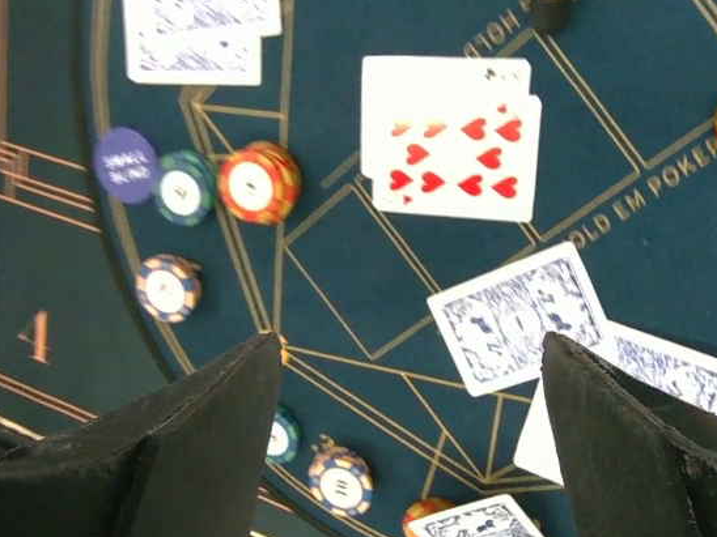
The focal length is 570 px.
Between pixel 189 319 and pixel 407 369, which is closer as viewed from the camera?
pixel 407 369

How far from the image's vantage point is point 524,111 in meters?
0.283

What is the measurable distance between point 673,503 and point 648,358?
23.9cm

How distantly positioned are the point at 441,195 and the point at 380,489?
198mm

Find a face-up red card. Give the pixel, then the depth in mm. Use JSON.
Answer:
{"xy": [450, 139], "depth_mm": 300}

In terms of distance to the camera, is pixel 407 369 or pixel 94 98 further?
pixel 94 98

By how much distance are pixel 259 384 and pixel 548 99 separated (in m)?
0.219

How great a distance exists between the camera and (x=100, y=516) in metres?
0.066

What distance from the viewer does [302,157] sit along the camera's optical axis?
33.6 centimetres

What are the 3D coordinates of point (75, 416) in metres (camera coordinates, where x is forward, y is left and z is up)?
(0.464, 0.220, -0.116)

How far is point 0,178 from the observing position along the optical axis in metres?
0.432

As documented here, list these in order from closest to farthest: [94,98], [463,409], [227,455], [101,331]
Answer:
[227,455] → [463,409] → [94,98] → [101,331]

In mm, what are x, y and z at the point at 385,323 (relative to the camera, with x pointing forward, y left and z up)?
(341, -17, -33)

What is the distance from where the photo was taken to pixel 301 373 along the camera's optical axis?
37.2 centimetres

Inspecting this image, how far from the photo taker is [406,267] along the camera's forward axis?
32.8cm

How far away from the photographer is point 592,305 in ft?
0.955

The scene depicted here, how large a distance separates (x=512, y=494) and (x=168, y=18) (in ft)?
1.151

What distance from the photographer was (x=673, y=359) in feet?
0.916
